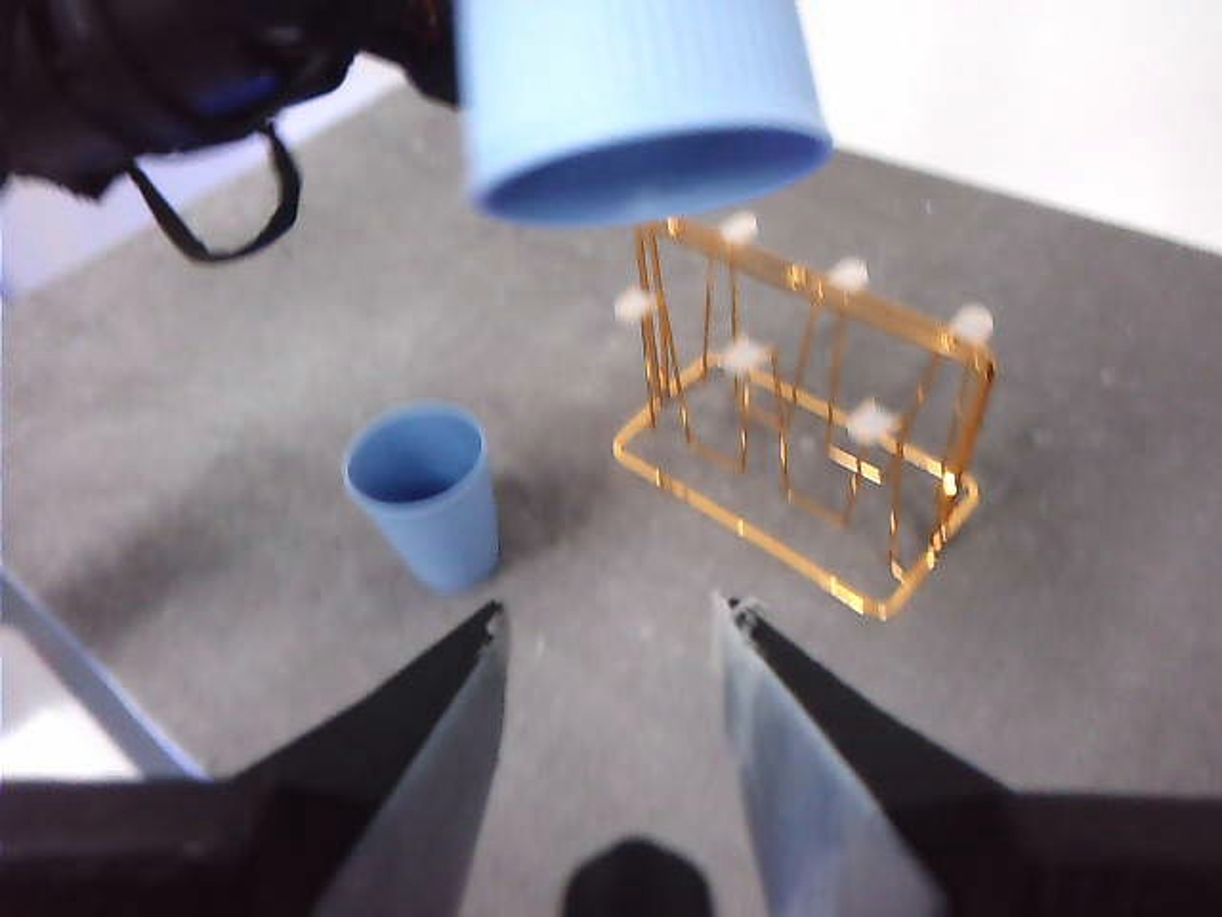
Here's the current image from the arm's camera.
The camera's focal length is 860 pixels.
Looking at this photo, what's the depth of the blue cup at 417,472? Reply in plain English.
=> The blue cup at 417,472 lies at roughly 55.4 centimetres from the camera.
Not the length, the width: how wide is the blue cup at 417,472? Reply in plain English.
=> A gripper closing on the blue cup at 417,472 needs an opening of about 7.3 centimetres.
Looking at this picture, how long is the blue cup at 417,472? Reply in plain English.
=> The longest measurement of the blue cup at 417,472 is around 12.0 centimetres.
